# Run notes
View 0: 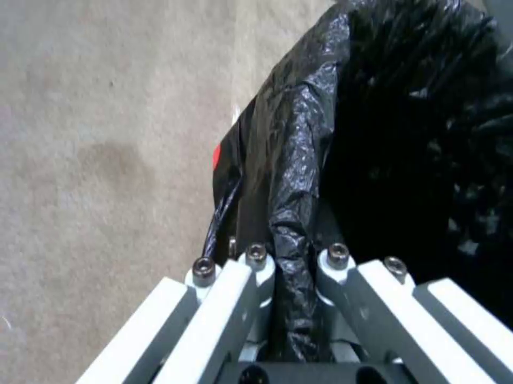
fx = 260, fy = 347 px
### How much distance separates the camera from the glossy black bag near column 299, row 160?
0.106 m.

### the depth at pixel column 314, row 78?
0.119 m.

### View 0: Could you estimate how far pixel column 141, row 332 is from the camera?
0.068 m.

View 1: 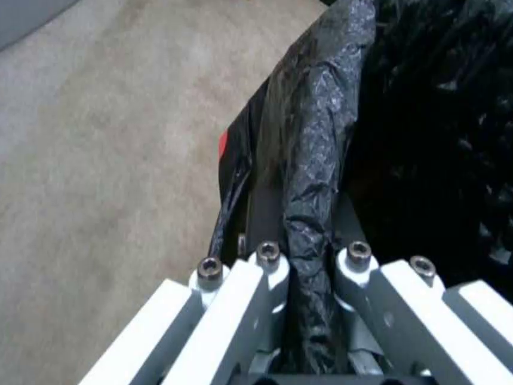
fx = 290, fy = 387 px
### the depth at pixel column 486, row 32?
0.157 m.

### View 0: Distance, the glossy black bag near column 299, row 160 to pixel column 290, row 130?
0.011 m.

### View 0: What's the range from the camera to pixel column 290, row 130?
0.110 m.

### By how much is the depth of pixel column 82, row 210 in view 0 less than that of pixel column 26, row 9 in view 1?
0.216 m.

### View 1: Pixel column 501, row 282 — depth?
0.198 m.

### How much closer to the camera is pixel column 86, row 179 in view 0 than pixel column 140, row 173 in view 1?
0.173 m.

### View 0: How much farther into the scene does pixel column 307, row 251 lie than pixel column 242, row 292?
0.022 m.

